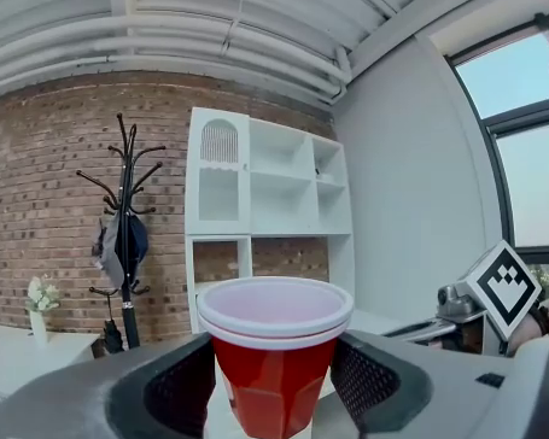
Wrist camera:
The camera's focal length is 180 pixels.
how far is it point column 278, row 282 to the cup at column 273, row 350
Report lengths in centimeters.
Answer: 4.7 centimeters
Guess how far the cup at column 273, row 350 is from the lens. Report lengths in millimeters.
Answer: 55 millimeters
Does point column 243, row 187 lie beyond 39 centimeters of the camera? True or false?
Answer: true
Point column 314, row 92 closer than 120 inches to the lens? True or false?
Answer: true
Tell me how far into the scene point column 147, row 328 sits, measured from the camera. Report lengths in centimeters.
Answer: 81.8 centimeters
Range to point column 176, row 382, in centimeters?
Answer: 4.6 centimeters
